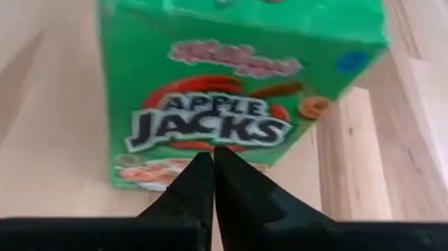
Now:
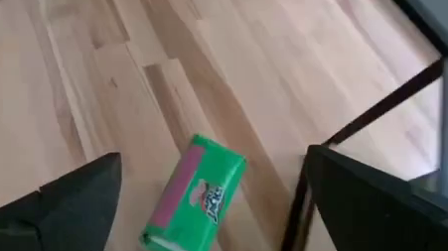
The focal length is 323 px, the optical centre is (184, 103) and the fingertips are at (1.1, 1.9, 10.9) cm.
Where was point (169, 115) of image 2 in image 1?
[329, 164]
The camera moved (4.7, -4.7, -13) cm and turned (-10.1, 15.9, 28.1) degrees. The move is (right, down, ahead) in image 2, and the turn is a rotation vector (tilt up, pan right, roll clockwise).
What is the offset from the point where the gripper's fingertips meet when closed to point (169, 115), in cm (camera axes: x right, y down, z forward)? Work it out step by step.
Same point in image 1: (329, 164)
Lens distortion: small
Corrected for the turn = (329, 164) rotated by (10.1, -15.9, -28.1) degrees = (231, 57)
Parallax in x = 231 - 169 = 62 px
Pixels from centre = 231 - 184 = 47 px
Depth = (focal length × move right - pixels from centre × move ahead) / parallax = (323 × 4.7 - 47 × (-13)) / 62 = (1518.1 - (-611)) / 62 = 2129.1 / 62 = 34.3 cm
Right of the camera = (x - centre x) × depth / focal length = (169 - 184) × 34.3 / 323 = -1.6 cm
Down from the camera = (y - centre y) × depth / focal length = (115 - 103) × 34.3 / 323 = 1.3 cm
From the fingertips = (right, down, depth) - fingertips = (-1.6, 1.3, 34.3) - (1.1, 1.9, 10.9) = (-2.7, -0.6, 23.4) cm
If I closed now, would that point be between the fingertips? no
